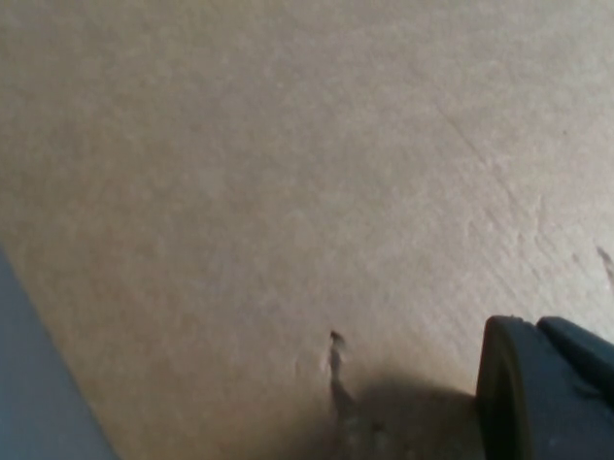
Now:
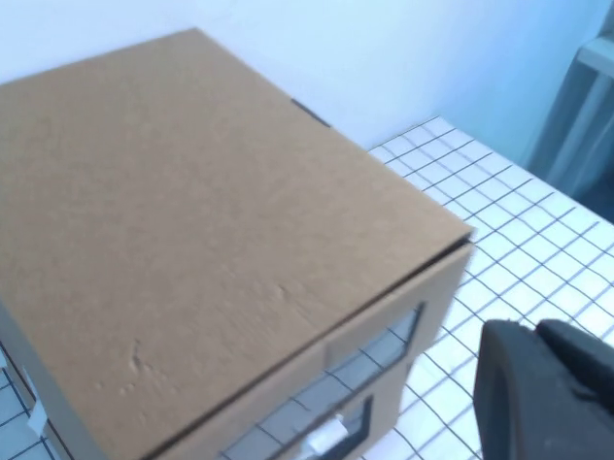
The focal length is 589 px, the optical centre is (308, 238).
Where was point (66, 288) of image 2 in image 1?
[115, 136]
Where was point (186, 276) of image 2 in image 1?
[407, 174]
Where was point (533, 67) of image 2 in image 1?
out of view
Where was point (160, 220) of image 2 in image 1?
[331, 18]
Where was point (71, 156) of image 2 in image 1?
out of view
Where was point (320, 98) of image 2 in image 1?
out of view
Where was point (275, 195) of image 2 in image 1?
[538, 34]
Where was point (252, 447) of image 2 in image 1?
out of view
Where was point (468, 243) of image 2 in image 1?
out of view
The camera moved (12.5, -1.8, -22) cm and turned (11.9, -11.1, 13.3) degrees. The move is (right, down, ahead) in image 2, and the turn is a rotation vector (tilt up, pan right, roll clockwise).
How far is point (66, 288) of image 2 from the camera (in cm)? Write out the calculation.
In image 1: (115, 136)
Lens distortion: small
Without the rotation = (115, 136) rotated by (-11.9, 11.1, -13.3) degrees = (232, 292)
Parallax in x = 232 − 66 = 166 px
Pixels from centre = 232 − 308 = -76 px
Depth = (focal length × move right − pixels from centre × move ahead) / parallax = (589 × 12.5 − (-76) × (-22)) / 166 = (7362.5 − 1672) / 166 = 5690.5 / 166 = 34.3 cm
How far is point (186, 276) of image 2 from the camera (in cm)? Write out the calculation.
In image 1: (407, 174)
Lens distortion: small
Without the rotation = (407, 174) rotated by (-11.9, 11.1, -13.3) degrees = (524, 260)
Parallax in x = 524 − 186 = 338 px
Pixels from centre = 524 − 308 = 216 px
Depth = (focal length × move right − pixels from centre × move ahead) / parallax = (589 × 12.5 − 216 × (-22)) / 338 = (7362.5 − (-4752)) / 338 = 12114.5 / 338 = 35.8 cm
